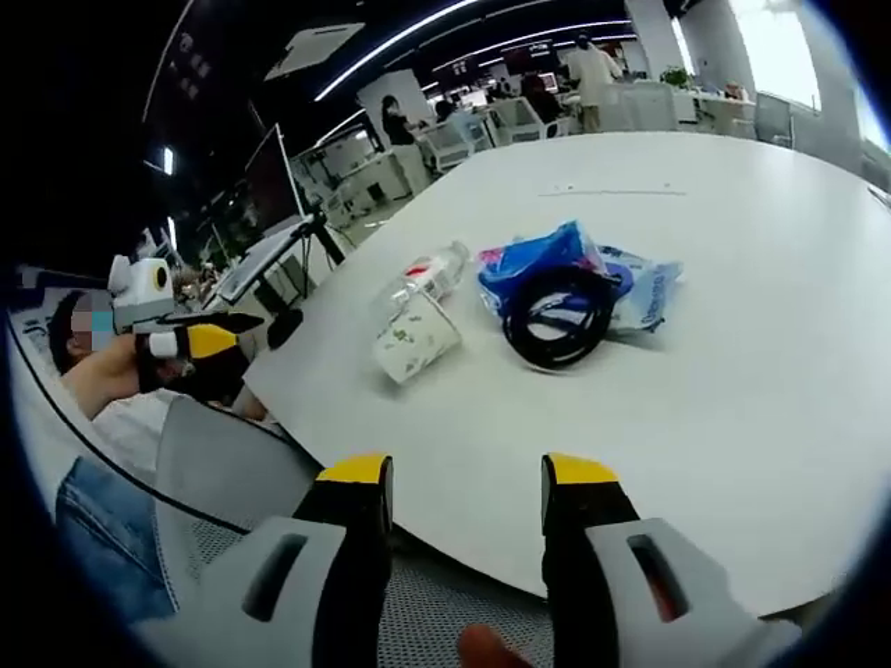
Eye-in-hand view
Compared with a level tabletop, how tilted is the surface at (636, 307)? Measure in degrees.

16°.

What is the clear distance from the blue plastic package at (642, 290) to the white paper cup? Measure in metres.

0.044m.

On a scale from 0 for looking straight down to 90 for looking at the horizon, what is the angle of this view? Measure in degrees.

51°.

